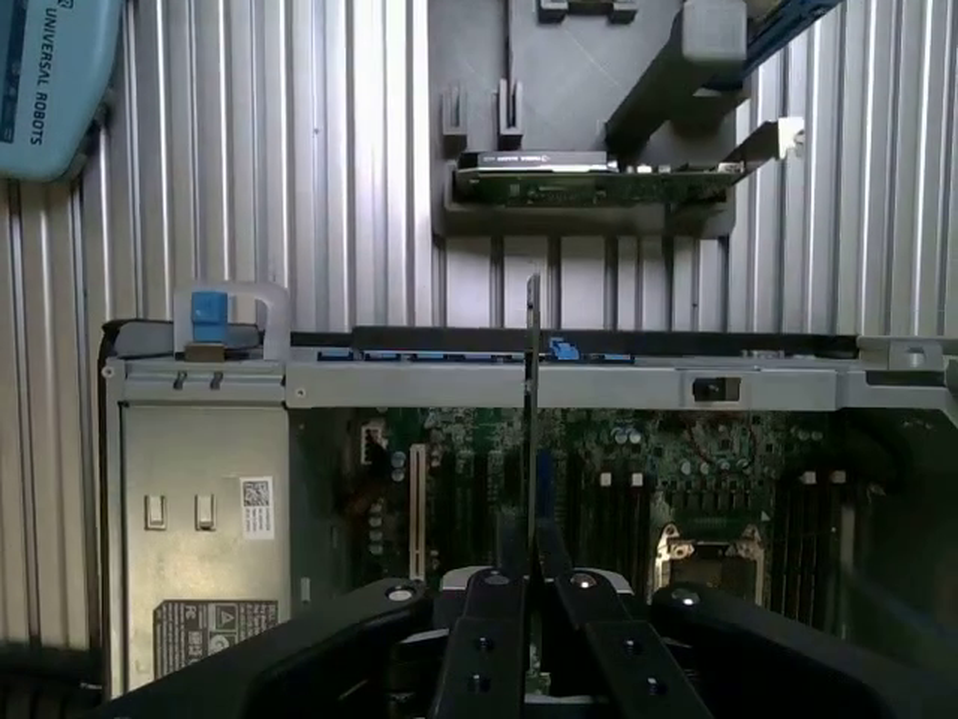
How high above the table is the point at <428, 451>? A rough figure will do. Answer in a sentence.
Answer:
It's 2 cm up.
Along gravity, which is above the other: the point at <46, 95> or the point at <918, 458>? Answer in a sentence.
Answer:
It's the point at <918, 458>.
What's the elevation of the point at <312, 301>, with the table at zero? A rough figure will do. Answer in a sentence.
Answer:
It's 0 cm up.
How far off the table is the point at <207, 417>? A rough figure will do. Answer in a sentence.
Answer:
Its height is 16 cm.
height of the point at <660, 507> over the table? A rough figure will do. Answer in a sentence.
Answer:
Its height is 2 cm.
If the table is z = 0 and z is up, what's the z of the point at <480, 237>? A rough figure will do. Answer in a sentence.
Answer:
Its height is 0 cm.
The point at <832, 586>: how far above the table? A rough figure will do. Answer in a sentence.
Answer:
Its height is 2 cm.
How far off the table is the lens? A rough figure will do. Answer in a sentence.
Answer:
The camera is at 40 cm.
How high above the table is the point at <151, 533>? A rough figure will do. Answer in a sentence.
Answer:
It's 16 cm up.
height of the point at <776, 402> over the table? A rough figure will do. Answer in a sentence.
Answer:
It's 17 cm up.
